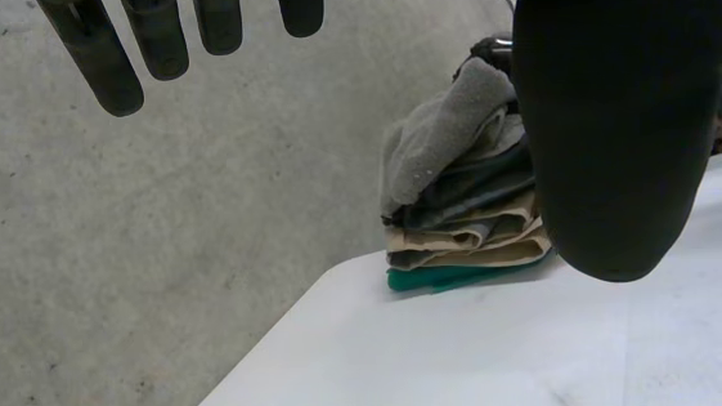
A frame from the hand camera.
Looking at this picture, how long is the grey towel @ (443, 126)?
about 20 centimetres
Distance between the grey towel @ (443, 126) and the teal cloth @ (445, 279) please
about 21 centimetres
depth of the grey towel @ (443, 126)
about 53 centimetres
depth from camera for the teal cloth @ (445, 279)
about 64 centimetres
